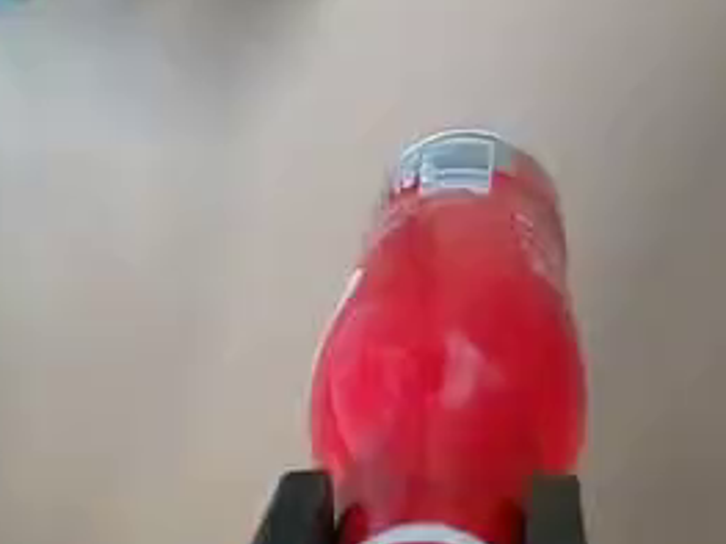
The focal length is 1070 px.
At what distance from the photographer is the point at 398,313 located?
0.601ft

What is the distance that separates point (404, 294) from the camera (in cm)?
18.7

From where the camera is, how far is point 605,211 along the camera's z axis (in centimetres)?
46.5

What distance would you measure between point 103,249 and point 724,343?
0.306 m

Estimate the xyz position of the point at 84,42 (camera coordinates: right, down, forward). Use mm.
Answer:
(-129, -108, 508)

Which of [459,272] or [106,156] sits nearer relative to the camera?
[459,272]

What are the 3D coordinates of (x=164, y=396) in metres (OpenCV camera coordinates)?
(-0.101, 0.063, 0.584)

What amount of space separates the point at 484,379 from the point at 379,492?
28 millimetres

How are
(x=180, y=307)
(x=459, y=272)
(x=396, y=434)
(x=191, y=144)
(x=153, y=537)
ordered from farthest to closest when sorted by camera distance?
(x=153, y=537) > (x=180, y=307) > (x=191, y=144) > (x=459, y=272) > (x=396, y=434)

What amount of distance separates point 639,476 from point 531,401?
1.221ft

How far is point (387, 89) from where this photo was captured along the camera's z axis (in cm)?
47.1

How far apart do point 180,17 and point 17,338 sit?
209 millimetres

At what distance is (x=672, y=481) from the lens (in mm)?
514

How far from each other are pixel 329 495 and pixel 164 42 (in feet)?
1.242

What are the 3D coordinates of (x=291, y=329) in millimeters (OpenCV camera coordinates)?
(-34, 27, 542)

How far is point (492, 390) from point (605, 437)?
365mm

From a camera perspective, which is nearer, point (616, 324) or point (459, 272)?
point (459, 272)

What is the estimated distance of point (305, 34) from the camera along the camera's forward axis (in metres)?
0.472

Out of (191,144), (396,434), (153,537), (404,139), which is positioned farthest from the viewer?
(153,537)

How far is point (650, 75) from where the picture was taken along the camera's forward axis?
432mm

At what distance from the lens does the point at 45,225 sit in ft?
1.838

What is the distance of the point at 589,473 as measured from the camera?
0.526 m

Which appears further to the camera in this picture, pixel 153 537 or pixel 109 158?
pixel 153 537
